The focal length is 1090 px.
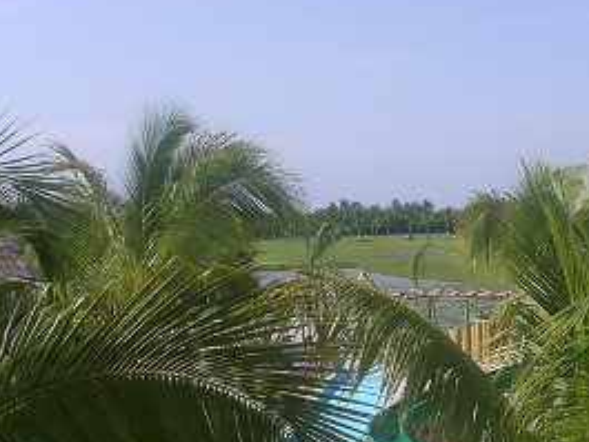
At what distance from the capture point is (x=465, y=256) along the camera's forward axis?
15207 millimetres

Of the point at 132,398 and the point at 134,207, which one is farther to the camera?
the point at 134,207

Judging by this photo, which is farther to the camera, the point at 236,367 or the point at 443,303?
the point at 443,303

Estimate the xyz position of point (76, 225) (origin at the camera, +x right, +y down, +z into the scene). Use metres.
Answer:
(-1.37, 0.03, 7.17)

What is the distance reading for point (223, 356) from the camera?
3698mm

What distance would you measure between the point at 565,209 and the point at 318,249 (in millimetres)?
7044

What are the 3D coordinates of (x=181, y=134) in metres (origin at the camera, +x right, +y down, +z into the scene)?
(-1.16, -0.90, 11.65)

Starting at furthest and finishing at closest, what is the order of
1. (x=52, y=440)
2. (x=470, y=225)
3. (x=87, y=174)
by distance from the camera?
1. (x=470, y=225)
2. (x=87, y=174)
3. (x=52, y=440)

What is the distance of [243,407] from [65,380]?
22.8 inches

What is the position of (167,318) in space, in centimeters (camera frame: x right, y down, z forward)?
(-42, 33, 378)

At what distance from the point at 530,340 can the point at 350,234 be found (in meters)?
11.9

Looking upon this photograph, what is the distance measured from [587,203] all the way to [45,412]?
25.7 ft

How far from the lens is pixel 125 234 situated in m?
10.7

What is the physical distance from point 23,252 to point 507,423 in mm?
7807

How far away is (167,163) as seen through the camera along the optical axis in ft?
37.9

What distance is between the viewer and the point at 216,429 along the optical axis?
359 centimetres

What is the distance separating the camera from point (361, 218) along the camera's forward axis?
60.5 ft

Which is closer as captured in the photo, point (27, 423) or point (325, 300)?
point (27, 423)

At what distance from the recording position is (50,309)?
4452 millimetres

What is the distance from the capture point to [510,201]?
22.4ft

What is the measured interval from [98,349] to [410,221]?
14.6 meters

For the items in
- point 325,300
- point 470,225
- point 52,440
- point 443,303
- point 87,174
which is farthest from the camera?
point 443,303

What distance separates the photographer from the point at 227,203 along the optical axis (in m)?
11.1
